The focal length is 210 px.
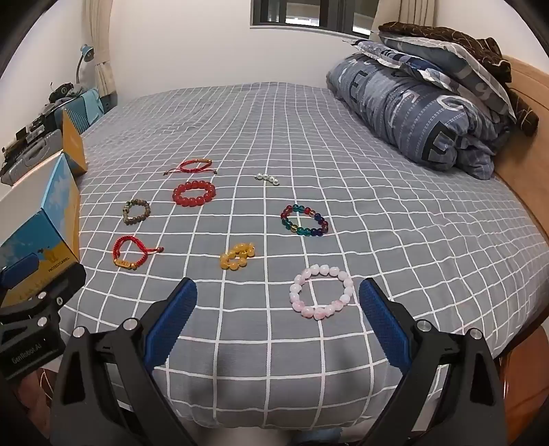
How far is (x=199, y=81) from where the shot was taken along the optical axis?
979 mm

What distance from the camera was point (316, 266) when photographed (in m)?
0.236

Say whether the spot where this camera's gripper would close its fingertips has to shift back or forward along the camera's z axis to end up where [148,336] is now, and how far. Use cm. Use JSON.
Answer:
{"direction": "back", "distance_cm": 7.0}

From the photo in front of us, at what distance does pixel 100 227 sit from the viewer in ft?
0.858

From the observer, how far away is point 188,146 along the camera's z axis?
0.504 metres

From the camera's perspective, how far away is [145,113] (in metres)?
0.802

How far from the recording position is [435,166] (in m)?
0.460

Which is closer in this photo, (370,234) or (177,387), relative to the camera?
(177,387)

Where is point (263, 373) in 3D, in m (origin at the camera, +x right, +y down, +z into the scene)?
(-0.015, 0.130, 0.149)

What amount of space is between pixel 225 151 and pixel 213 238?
0.942 feet

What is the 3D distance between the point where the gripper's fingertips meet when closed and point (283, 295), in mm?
93

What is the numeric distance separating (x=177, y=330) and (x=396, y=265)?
0.846 feet

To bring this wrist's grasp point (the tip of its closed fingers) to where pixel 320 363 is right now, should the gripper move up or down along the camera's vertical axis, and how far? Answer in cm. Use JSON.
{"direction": "down", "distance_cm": 8.9}

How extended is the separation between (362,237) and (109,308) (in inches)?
13.30

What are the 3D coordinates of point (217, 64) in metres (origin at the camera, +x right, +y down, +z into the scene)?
(-0.361, -0.908, 0.919)

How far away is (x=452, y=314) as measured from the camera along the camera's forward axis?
0.583 ft

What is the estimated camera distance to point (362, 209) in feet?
1.060

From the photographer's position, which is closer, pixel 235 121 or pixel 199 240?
pixel 199 240

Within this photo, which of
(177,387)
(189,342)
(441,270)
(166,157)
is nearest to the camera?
(177,387)

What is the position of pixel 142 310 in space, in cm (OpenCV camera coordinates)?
(-14.7, 9.3, 17.6)

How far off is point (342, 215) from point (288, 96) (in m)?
0.849

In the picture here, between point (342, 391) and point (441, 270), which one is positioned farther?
point (441, 270)

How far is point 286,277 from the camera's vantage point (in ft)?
0.763

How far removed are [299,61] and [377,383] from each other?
132.7 centimetres

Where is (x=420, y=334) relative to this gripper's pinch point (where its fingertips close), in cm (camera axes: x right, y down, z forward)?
(5.2, 0.6, -7.0)

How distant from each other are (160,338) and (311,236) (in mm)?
237

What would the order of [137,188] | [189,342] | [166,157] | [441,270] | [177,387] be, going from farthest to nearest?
1. [166,157]
2. [137,188]
3. [441,270]
4. [189,342]
5. [177,387]
